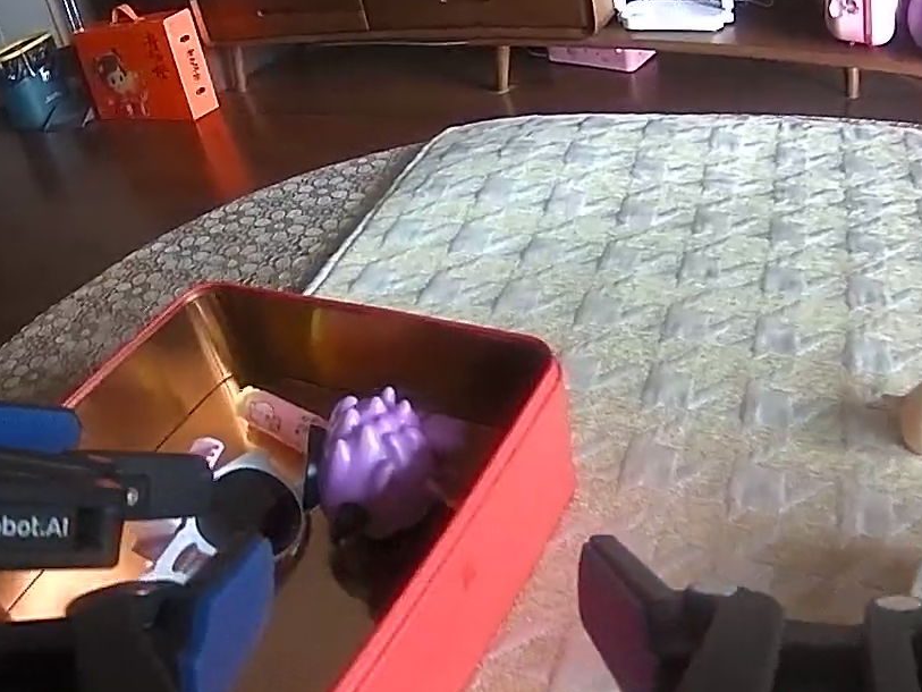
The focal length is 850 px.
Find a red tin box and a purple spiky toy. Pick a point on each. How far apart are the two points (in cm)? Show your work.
Red tin box: at (368, 652), depth: about 21.1 cm
Purple spiky toy: at (380, 458), depth: about 28.3 cm
Difference in the image plane: about 4.3 cm
Depth difference = 28.3 - 21.1 = 7.2 cm
Distance = sqrt(difference in the image plane^2 + depth difference^2) = sqrt(4.3^2 + 7.2^2) = 8.4 cm
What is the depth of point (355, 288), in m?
0.47
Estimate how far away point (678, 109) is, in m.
1.68
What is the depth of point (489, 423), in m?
0.33
